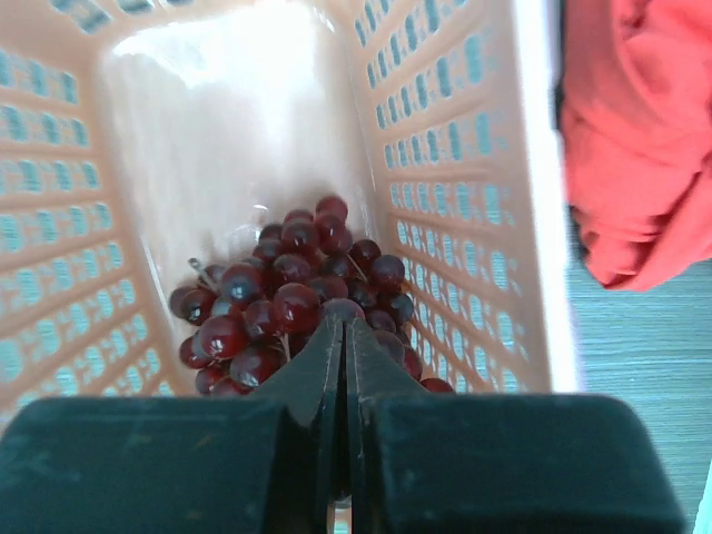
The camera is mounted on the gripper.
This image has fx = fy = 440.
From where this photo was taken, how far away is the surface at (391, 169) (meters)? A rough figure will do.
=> 0.25 meters
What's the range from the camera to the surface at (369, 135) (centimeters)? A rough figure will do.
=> 26 centimeters
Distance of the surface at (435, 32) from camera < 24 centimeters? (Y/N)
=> Y
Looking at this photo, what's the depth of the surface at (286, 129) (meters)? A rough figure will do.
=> 0.26 meters
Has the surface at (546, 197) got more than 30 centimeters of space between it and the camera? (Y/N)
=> N
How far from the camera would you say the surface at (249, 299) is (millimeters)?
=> 207 millimeters
